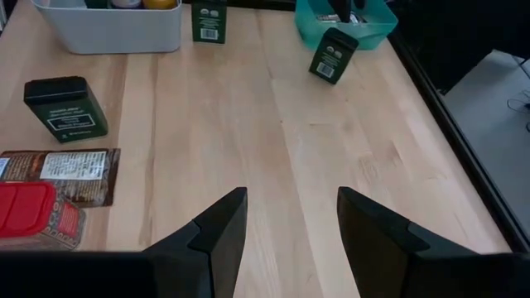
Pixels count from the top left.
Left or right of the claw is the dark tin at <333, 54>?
right
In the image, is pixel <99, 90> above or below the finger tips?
Above.
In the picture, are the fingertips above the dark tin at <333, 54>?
No.
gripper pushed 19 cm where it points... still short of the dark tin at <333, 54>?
Yes.
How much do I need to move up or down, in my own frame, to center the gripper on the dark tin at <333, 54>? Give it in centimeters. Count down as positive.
-4.9
